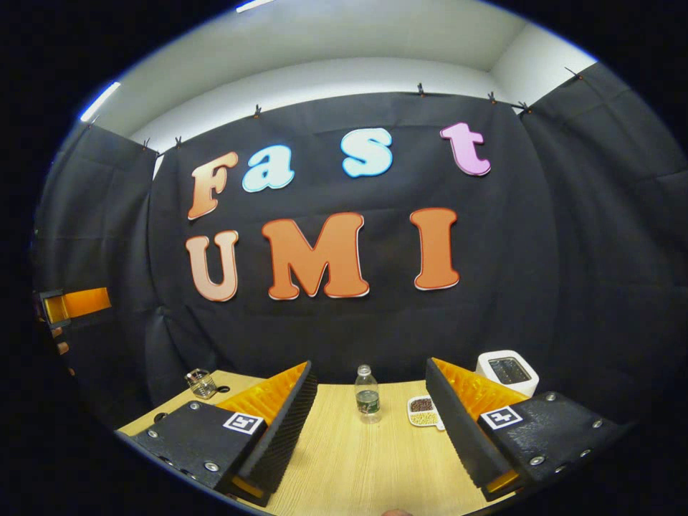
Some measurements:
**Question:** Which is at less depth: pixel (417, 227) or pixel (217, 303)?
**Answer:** Pixel (417, 227).

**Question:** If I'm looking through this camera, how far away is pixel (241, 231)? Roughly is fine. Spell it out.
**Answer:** Eighty-three centimetres.

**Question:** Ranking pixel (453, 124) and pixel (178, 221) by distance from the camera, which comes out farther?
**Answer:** Pixel (178, 221).

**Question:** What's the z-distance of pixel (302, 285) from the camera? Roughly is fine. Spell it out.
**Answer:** Seventy-nine centimetres.

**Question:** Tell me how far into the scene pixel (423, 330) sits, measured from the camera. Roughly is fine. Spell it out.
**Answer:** Seventy-four centimetres.

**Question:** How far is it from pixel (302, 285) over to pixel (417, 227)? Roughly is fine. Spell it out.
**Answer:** Forty-six centimetres.

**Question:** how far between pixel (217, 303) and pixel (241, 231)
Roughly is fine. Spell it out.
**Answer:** Thirty-six centimetres.

